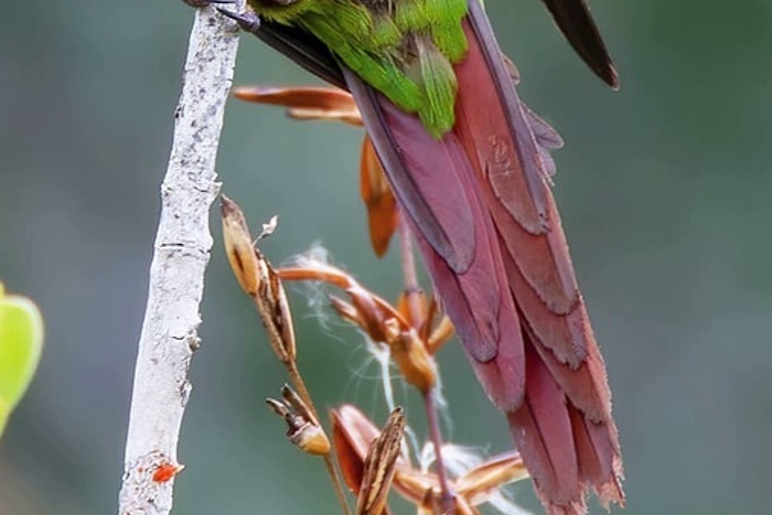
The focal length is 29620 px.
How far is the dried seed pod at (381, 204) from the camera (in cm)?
499.7
